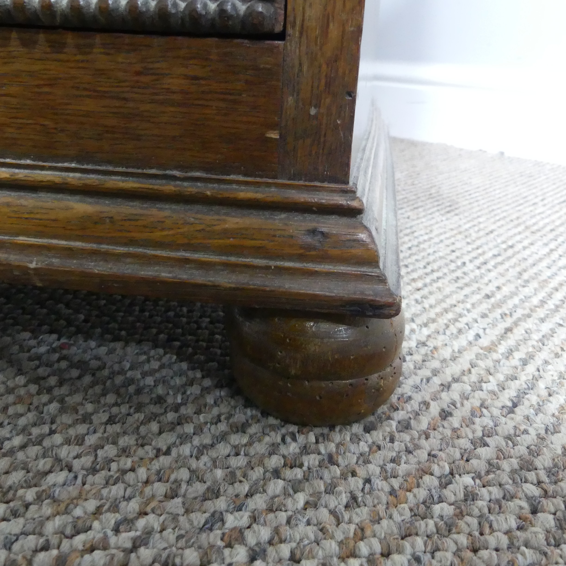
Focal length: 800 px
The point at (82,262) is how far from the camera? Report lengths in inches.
The z-distance from the camera to the point at (82,262) is 18.6 in.
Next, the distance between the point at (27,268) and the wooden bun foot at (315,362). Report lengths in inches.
The direct distance between the point at (27,268) and the wooden bun foot at (315,362) works out to 7.1 in.
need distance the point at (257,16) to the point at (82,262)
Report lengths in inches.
The vector from the point at (257,16) to the point at (82,262) has a length of 6.8 in.
